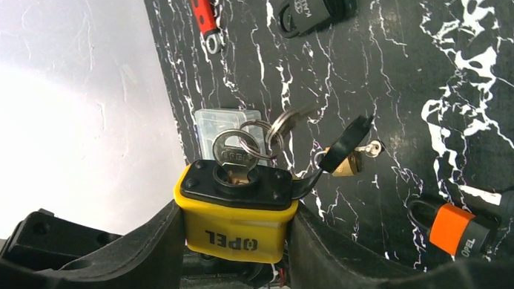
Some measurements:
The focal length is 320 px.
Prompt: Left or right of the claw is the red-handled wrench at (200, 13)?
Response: left

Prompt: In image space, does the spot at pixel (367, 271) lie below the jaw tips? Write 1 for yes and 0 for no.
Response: 1

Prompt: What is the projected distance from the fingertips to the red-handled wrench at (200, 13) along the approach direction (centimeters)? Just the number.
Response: 42.9

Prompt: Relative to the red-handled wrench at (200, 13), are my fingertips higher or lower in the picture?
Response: lower

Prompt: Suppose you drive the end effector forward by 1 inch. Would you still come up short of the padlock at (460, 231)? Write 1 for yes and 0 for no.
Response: 1

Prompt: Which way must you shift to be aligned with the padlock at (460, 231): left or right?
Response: right

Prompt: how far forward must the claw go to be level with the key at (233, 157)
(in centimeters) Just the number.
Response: 0.6

